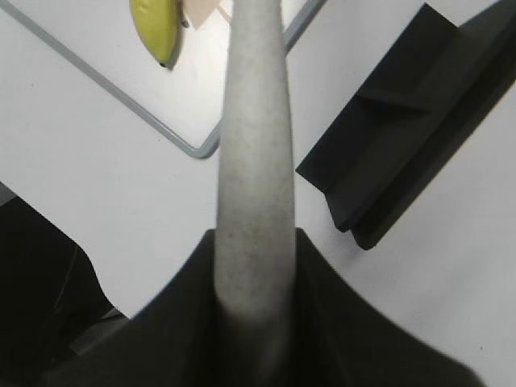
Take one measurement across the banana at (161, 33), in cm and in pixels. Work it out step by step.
Real span ≈ 2.7 cm
Edges: (138, 33), (176, 33)
Span in the image = 176 − 138 = 38 px
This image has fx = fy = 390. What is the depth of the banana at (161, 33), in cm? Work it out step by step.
Depth = focal length × real span / span in the image = 390 × 2.7 / 38 = 27.7 cm
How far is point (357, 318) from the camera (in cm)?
7.4
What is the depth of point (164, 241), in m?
0.34
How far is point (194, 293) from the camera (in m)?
0.08
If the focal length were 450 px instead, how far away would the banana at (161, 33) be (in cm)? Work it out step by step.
Depth = focal length × real span / span in the image = 450 × 2.7 / 38 = 32.0 cm
